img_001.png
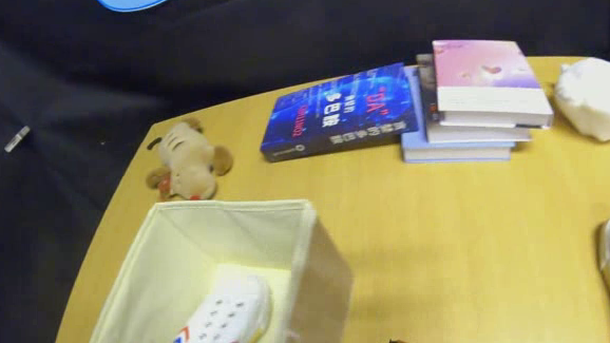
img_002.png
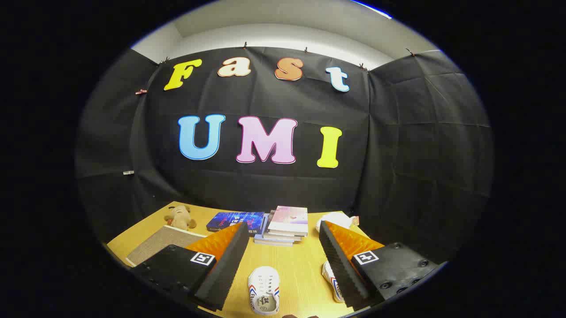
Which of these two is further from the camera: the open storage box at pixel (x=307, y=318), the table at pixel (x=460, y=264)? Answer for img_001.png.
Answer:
The table
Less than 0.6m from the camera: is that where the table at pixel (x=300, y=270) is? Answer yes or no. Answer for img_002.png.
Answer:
Yes
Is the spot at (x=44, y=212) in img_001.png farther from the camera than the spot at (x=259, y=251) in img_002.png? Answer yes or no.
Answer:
Yes
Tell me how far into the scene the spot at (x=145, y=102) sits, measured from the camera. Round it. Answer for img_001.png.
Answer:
0.94m
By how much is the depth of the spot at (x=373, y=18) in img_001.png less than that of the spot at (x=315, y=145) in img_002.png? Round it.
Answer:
0.20m
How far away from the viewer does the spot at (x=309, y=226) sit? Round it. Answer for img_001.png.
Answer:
0.27m
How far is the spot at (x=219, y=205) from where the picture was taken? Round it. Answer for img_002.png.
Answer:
0.86m
